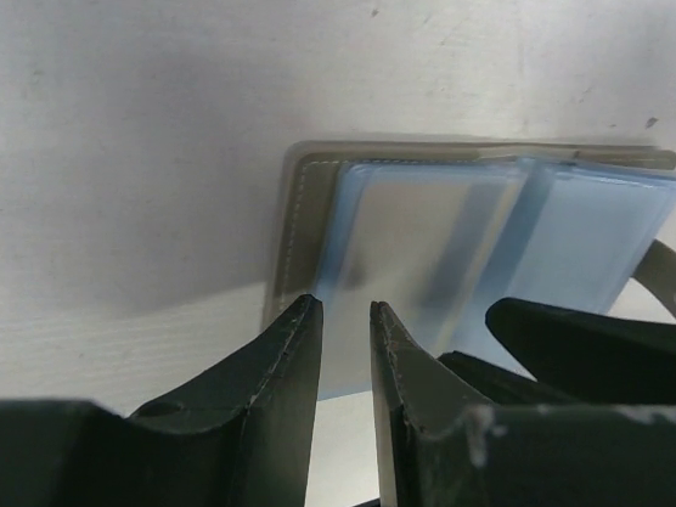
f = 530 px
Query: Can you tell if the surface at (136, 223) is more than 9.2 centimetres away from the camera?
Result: yes
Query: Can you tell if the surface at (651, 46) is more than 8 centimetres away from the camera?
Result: yes
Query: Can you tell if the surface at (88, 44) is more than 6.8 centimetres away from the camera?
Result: yes
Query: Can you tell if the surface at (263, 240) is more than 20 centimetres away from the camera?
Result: no
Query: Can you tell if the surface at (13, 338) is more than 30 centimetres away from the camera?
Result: no
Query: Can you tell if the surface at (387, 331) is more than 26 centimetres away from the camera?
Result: no
